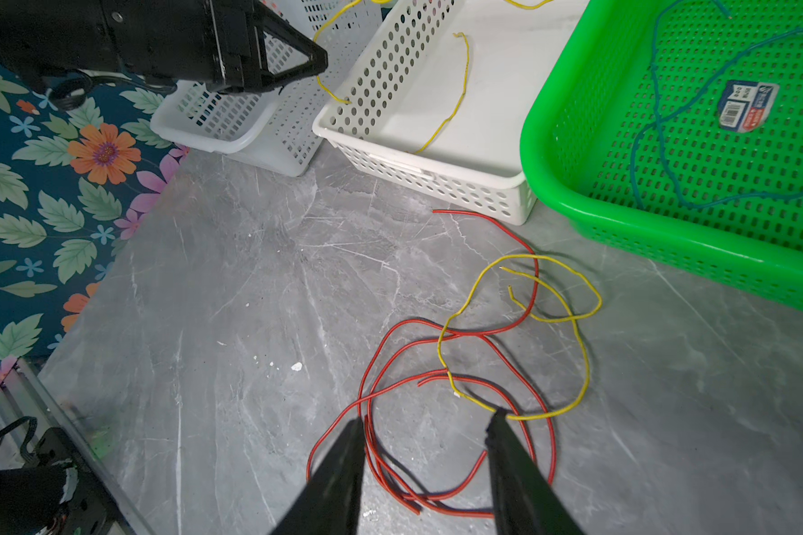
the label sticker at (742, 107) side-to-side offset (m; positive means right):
0.278
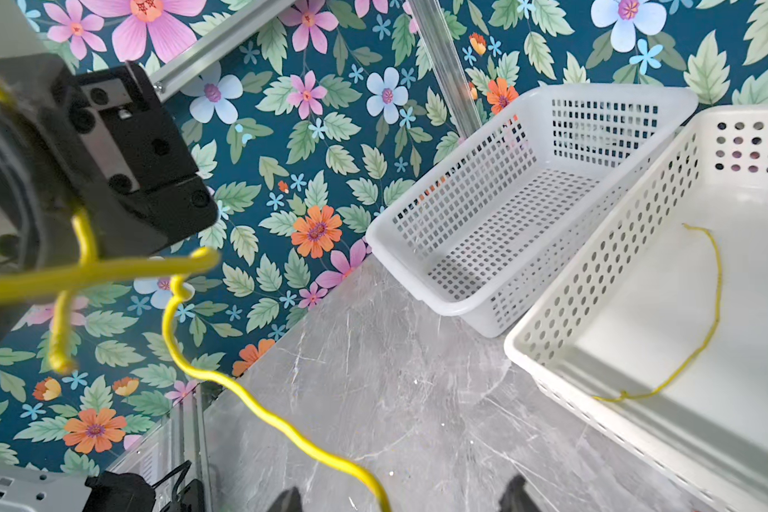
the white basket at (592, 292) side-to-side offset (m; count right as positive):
0.200
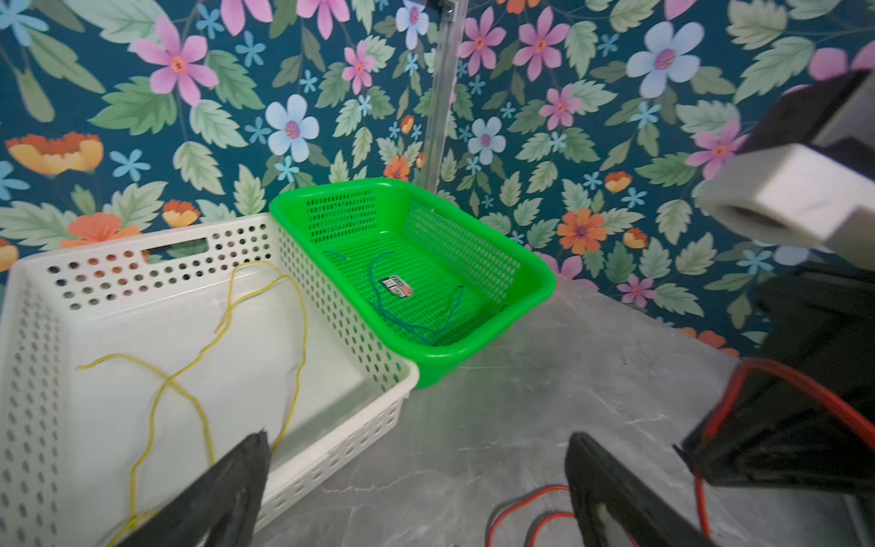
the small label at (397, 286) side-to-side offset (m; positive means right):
-0.041
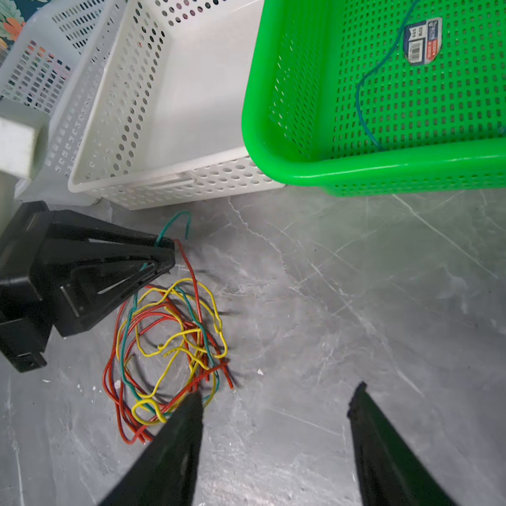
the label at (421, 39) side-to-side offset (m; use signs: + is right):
0.155
